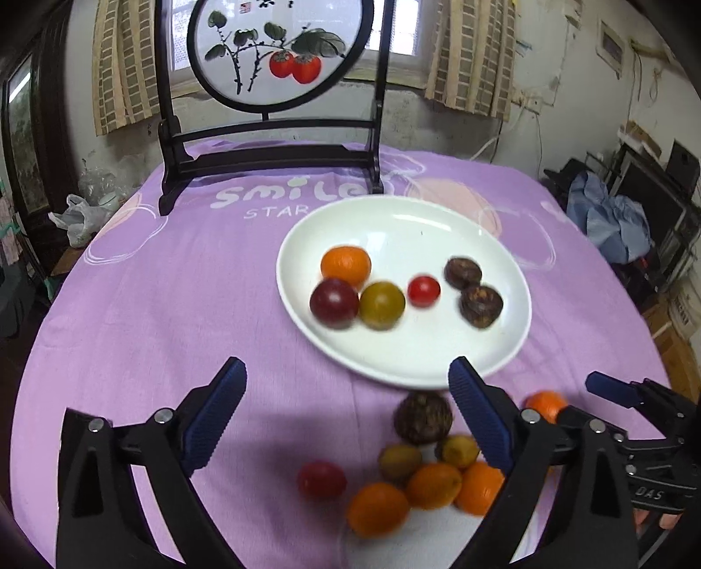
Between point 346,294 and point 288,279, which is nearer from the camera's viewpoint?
point 346,294

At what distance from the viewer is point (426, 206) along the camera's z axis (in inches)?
12.94

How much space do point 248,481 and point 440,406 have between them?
144mm

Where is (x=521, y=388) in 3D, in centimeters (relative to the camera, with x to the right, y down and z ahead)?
(16.0, 9.2, 19.5)

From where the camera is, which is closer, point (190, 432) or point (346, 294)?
point (190, 432)

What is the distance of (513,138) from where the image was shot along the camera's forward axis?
34.83 inches

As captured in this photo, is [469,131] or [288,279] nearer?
[288,279]

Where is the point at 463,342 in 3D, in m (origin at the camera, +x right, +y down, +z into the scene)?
(0.104, 0.049, 0.220)

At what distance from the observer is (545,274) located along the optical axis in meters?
0.292

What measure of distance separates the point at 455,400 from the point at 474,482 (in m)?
0.084

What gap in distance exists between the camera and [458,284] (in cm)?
25.5

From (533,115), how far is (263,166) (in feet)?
3.913

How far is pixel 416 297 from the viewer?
23.6cm

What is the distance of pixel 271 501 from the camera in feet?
0.433

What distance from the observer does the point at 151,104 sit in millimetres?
614

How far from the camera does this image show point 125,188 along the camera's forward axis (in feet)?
2.717

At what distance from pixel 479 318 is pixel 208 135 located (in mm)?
445

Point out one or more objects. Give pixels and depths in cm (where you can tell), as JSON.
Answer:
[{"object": "white plate", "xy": [407, 350], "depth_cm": 21.3}, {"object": "brown fruit", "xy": [423, 416], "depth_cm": 16.3}, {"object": "dark red tomato", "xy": [334, 302], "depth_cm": 20.2}, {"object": "round persimmon painting", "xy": [280, 47]}, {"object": "plastic bag", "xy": [81, 218]}, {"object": "yellow-green tomato", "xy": [382, 305], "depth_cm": 20.7}]
